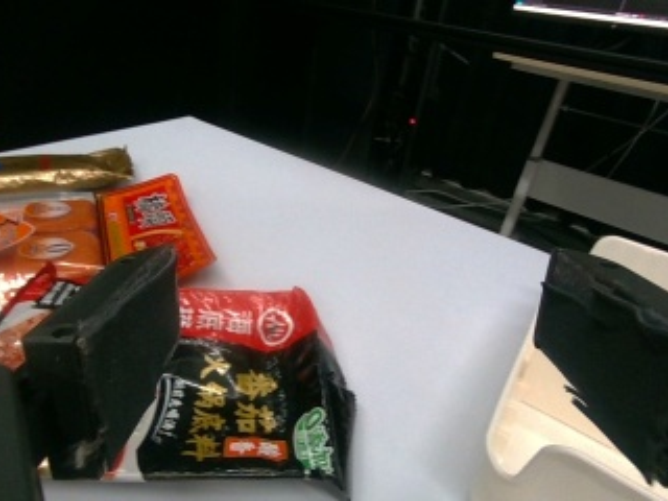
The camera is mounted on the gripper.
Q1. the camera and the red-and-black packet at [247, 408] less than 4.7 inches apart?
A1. no

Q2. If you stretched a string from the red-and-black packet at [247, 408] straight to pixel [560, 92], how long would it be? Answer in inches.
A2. Approximately 63.8 inches.

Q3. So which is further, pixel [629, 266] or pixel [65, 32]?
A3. Looks like pixel [65, 32].

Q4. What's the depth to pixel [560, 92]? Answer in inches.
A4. It's about 60.2 inches away.

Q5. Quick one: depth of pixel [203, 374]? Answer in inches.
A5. Roughly 10.7 inches.

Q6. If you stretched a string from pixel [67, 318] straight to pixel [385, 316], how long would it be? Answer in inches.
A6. About 12.8 inches, straight-line.

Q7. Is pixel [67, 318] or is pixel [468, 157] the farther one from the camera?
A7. Farther: pixel [468, 157]

